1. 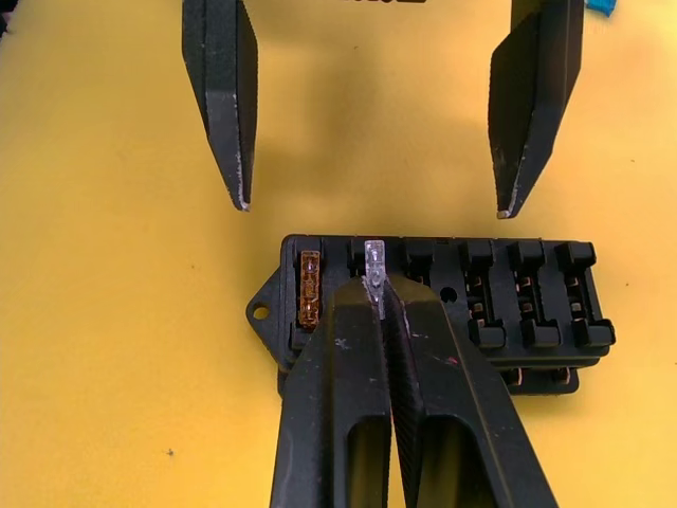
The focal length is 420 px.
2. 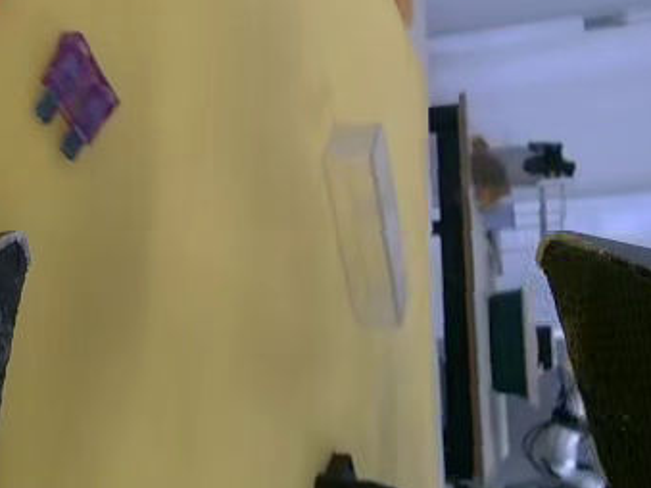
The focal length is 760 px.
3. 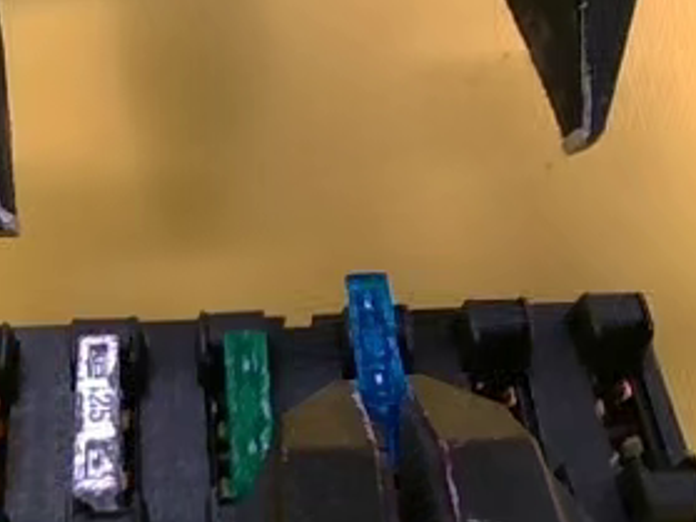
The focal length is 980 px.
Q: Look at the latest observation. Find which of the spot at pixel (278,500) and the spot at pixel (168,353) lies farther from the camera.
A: spot at pixel (168,353)
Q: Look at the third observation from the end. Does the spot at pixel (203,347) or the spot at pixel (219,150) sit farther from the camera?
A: spot at pixel (203,347)
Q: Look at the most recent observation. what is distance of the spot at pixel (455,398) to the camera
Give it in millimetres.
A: 95
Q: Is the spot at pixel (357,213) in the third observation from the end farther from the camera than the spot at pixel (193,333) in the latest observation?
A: yes
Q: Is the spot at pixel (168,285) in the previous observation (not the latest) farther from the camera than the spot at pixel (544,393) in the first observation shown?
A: yes
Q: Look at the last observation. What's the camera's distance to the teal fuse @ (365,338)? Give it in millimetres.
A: 115
